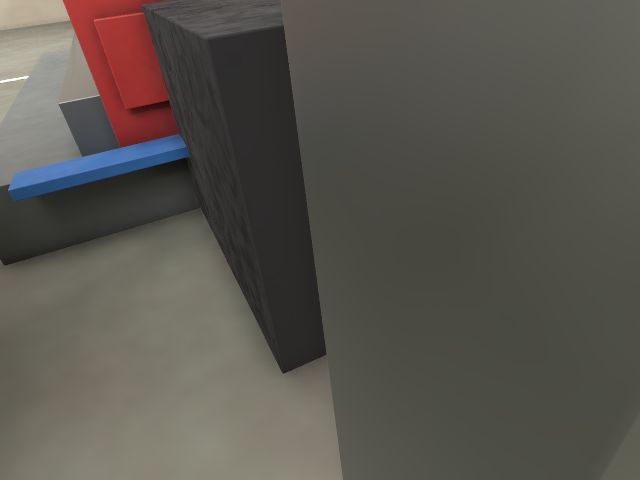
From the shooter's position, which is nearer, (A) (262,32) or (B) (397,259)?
(B) (397,259)

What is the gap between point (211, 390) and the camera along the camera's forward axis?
0.478m

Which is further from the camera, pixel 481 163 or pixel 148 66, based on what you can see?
pixel 148 66

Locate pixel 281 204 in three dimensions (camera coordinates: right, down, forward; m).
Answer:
(-0.034, -0.032, 0.371)

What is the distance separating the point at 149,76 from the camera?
0.662m

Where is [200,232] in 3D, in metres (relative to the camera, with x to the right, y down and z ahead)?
(-0.219, -0.014, 0.761)

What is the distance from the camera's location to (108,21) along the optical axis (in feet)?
1.986

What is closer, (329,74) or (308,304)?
(329,74)

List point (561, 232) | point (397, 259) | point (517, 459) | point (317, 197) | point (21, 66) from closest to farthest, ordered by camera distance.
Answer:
point (561, 232), point (517, 459), point (397, 259), point (317, 197), point (21, 66)

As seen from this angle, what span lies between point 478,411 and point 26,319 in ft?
2.292

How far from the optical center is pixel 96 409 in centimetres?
47.1

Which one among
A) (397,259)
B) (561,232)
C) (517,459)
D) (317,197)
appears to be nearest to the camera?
(561,232)

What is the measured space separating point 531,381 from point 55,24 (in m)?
6.038

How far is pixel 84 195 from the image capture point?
73.1cm

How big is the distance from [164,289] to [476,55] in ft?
2.095

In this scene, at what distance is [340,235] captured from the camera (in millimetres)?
139

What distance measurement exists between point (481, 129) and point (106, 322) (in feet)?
2.067

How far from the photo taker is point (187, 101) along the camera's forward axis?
0.479m

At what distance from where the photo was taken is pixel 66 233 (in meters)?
0.749

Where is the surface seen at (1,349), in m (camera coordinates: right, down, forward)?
(-0.432, 0.148, 0.564)

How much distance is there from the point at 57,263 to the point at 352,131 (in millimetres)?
774

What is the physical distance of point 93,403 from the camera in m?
0.478
